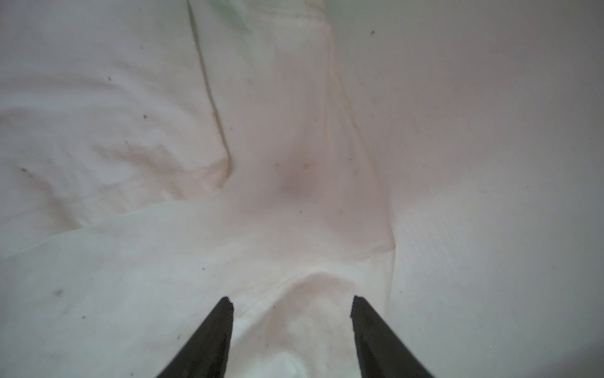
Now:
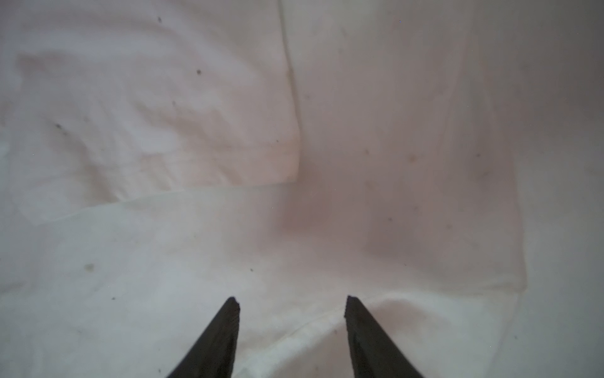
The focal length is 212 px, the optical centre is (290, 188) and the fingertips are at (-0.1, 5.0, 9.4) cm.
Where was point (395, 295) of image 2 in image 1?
[315, 269]
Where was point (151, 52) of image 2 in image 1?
[104, 104]
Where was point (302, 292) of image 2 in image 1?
[245, 279]
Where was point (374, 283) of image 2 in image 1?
[298, 263]
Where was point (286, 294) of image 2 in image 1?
[233, 284]
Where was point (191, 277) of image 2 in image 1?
[152, 284]
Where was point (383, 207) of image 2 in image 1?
[294, 204]
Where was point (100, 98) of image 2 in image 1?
[62, 143]
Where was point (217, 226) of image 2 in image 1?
[169, 236]
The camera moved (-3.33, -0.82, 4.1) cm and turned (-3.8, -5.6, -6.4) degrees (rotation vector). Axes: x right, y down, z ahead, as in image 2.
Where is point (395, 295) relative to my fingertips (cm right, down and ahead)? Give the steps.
Match in image 1: (315, 269)
Lens distortion: small
With the camera's turn undone = (315, 269) rotated by (3.8, 5.6, 6.4) degrees = (327, 258)
Shift in x = 327 - 395 = -68 px
Pixels from centre = 327 - 290 = 37 px
Depth = (focal length * move right - pixels from centre * move ahead) / shift = (212 * (-3.33) - 37 * 4.1) / (-68) = (-705.96 - 151.7) / (-68) = -857.66 / (-68) = 12.6 cm
Right of the camera: about 6.3 cm
Down from the camera: about 6.0 cm
From the fingertips = (right, down, depth) - fingertips = (6.3, 6.0, 12.6) - (-0.1, 5.0, 9.4) = (6.4, 1.0, 3.2) cm
Between the fingers? no
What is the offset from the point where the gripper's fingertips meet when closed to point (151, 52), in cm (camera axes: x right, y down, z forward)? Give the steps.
Match in image 1: (104, 104)
Lens distortion: small, but non-square pixels can throw off triangulation
Estimated depth: about 12.3 cm
Right of the camera: about -8.0 cm
Down from the camera: about -7.4 cm
From the fingertips = (right, down, depth) - fingertips = (-8.0, -7.4, 12.3) - (-0.1, 5.0, 9.4) = (-7.9, -12.4, 2.9) cm
Between the fingers? no
